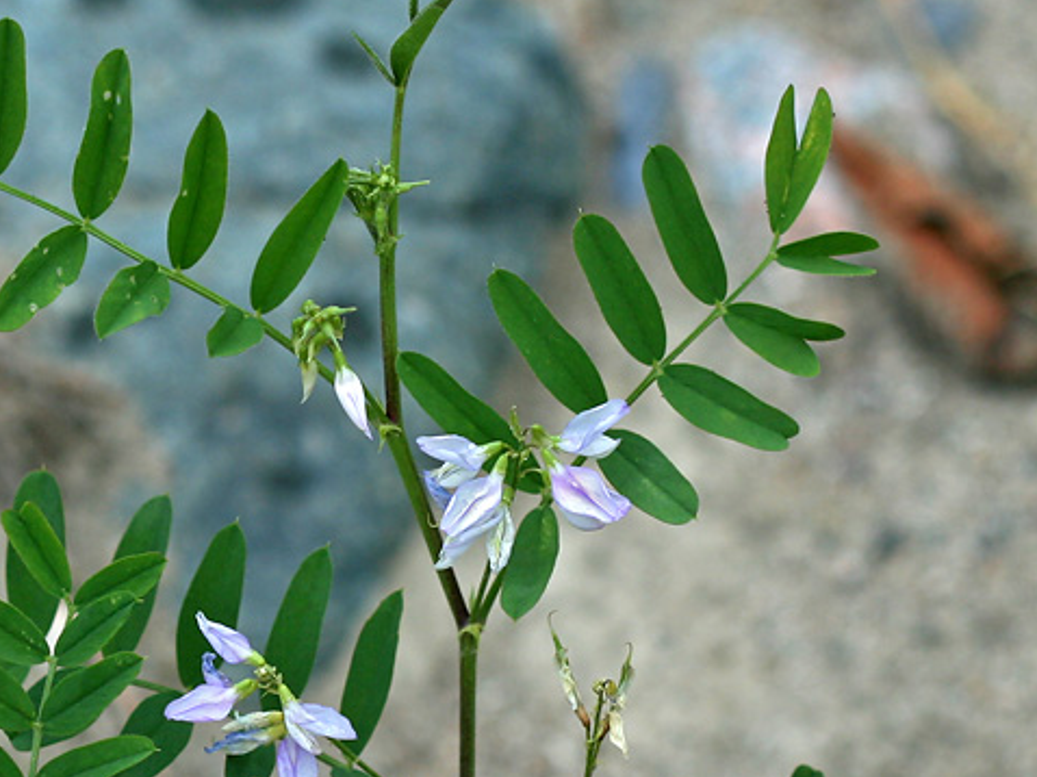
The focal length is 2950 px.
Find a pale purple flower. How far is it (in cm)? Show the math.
Pixel: (287, 741)
Edge pixels: (178, 717), (350, 736)
Size in the image = sqrt((350 - 178)**2 + (736 - 717)**2) = 173 px
Actual size ~ 2.8 cm
Depth = focal length * actual size / size in the image = 2950 * 2.8 / 173 = 47.7 cm
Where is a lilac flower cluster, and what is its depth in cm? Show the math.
Pixel: (493, 485)
Edge pixels: (441, 508), (615, 450)
Size in the image = sqrt((615 - 441)**2 + (508 - 450)**2) = 183 px
Actual size ~ 2.9 cm
Depth = focal length * actual size / size in the image = 2950 * 2.9 / 183 = 46.7 cm
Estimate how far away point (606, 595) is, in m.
0.95
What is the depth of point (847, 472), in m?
1.00
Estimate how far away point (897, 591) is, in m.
0.96
